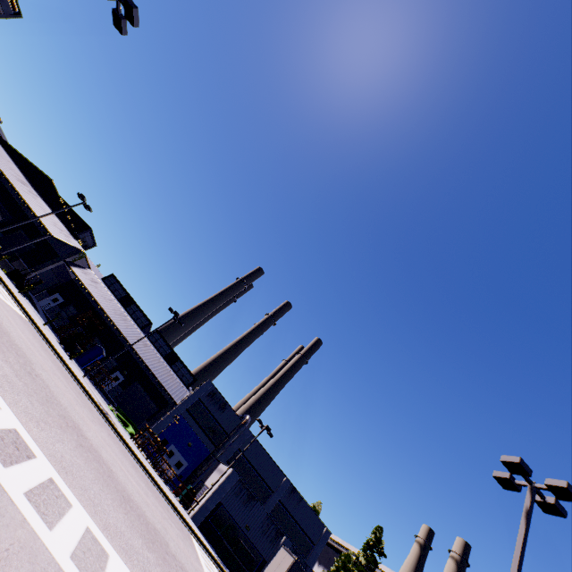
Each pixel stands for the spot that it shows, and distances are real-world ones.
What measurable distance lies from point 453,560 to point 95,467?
65828 millimetres

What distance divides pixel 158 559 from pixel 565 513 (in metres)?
14.0

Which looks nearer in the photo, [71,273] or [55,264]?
[55,264]

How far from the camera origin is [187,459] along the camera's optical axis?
110 ft

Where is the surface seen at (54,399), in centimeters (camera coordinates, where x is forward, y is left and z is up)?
(1208, 979, -477)

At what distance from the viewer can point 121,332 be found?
3688 cm

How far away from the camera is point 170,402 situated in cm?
4138

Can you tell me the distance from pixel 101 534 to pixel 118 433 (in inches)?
708

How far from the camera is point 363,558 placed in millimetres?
32500

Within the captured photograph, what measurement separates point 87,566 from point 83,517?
164 cm

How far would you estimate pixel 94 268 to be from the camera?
163ft

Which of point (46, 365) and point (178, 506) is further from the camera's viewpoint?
point (178, 506)

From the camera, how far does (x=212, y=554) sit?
2134 centimetres

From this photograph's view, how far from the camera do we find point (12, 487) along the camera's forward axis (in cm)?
498

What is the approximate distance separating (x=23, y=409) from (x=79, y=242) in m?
38.8

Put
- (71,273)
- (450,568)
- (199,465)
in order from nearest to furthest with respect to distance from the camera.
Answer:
(199,465)
(71,273)
(450,568)

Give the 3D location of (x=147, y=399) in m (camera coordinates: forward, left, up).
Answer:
(40.66, 19.63, -16.07)

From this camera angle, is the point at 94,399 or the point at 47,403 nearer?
the point at 47,403

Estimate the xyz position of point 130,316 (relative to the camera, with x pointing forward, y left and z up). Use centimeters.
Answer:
(4647, 2519, -501)

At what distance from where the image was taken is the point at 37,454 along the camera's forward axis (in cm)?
684

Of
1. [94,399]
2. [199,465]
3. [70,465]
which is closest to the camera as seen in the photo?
[70,465]

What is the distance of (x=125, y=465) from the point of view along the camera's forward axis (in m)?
16.5

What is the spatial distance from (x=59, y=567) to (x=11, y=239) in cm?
4570
